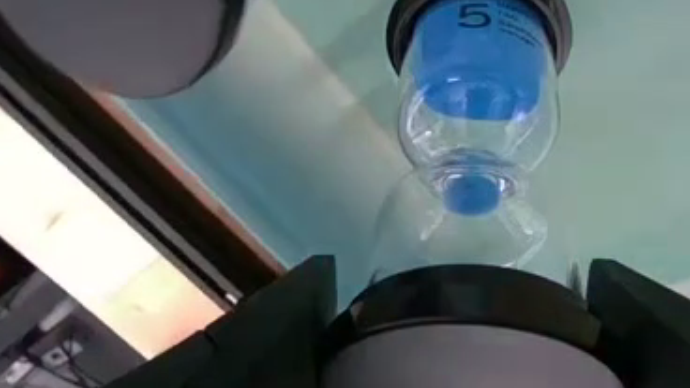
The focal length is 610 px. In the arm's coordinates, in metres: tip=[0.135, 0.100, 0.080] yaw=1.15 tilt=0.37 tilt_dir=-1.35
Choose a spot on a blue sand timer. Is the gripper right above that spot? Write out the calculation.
Blue sand timer: at (475, 98)
Going straight down, the gripper lands at: (530, 79)
Offset right in the image ≈ -0.005 m
Offset up in the image ≈ 0.023 m, after correcting for the viewing angle (in raw pixels, the point is below the landing spot)
Image right, in the arm's axes = (cos(yaw), sin(yaw)) = (cos(1.15), sin(1.15)) = (0.408, 0.913)
Image up, in the arm's axes = (-sin(yaw), cos(yaw)) = (-0.913, 0.408)
Move = offset right × image right + offset up × image up = -0.005 × (0.408, 0.913) + 0.023 × (-0.913, 0.408) = (-0.023, 0.005) m
Target = tip + move = (0.135, 0.100) + (-0.023, 0.005) = (0.112, 0.105) m
Distance to move = √((-0.023)² + 0.005²) = 0.024 m
Lined up (within 0.02 m)? 0.024 ≥ 0.02, so no
